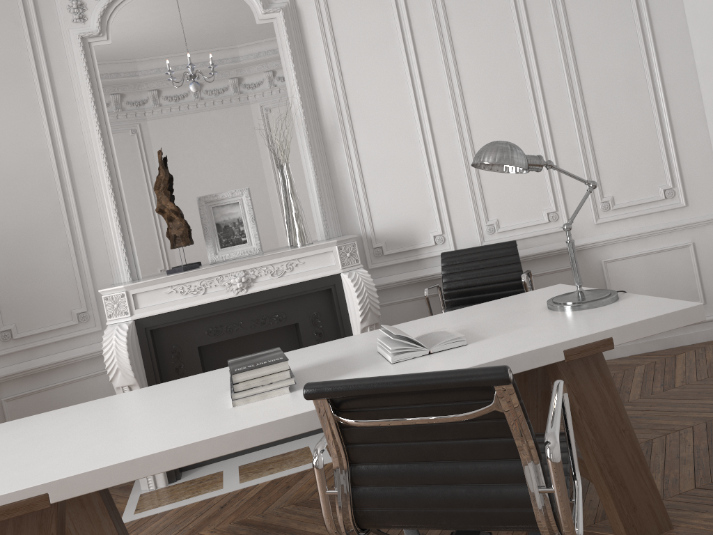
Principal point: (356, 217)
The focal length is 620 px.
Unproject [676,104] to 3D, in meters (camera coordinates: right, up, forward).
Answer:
(2.08, 0.74, 3.99)

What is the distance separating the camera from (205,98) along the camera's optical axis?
12.9ft

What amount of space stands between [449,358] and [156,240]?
2.40 meters

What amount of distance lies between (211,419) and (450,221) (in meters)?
2.51

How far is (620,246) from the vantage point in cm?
403

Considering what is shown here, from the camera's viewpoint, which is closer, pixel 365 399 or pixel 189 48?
pixel 365 399

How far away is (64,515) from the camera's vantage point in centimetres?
178

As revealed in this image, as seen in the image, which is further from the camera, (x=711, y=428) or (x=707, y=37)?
(x=707, y=37)

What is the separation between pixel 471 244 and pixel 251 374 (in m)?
2.39

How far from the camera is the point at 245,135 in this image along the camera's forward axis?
3.97 meters

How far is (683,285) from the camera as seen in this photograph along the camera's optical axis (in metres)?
4.01

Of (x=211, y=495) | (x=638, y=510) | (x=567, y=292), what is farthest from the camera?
(x=211, y=495)

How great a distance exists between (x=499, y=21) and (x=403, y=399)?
3269 millimetres

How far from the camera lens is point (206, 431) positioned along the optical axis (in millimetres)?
1782

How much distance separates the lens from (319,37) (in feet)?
13.5

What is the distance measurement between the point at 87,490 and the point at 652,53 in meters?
3.95

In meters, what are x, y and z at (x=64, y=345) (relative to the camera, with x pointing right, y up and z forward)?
(-1.74, -0.76, 3.66)

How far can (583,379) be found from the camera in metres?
2.06

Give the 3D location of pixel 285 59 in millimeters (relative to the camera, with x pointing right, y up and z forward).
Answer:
(-463, 1033, 4028)

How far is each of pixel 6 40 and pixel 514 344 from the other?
3.40 metres

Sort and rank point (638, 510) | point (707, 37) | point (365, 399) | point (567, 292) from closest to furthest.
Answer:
point (365, 399)
point (638, 510)
point (567, 292)
point (707, 37)

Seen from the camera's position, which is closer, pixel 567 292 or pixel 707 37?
pixel 567 292

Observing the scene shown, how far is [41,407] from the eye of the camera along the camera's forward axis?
3.57 m
